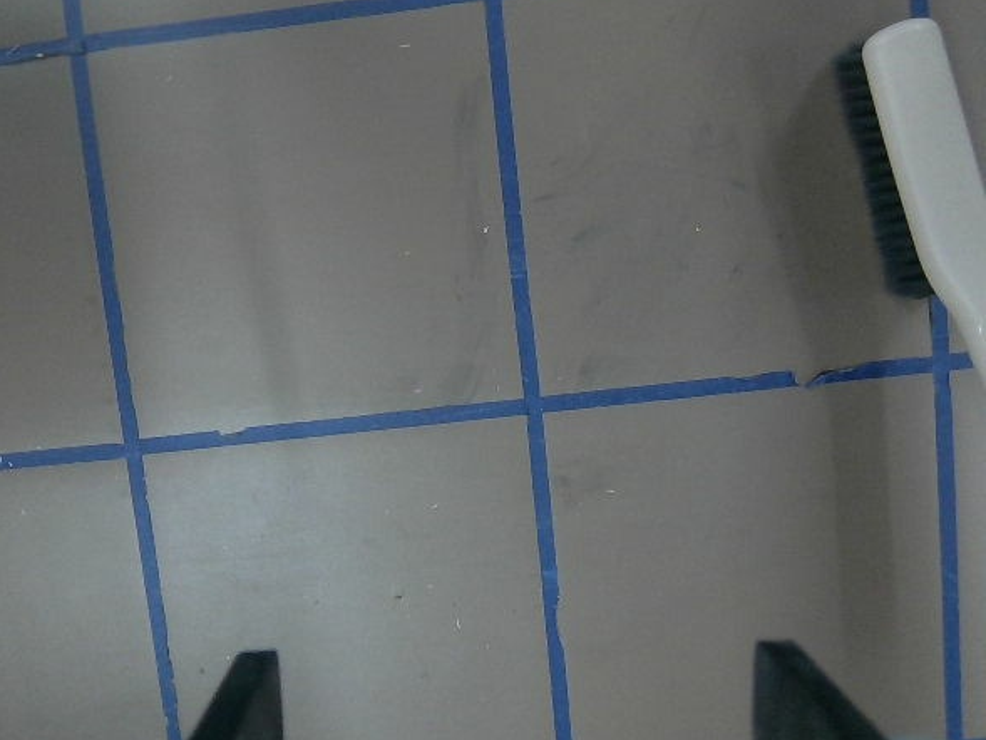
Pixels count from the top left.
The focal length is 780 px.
The smooth cream-white plastic handle sits 15 inches from the gripper's fingertips.
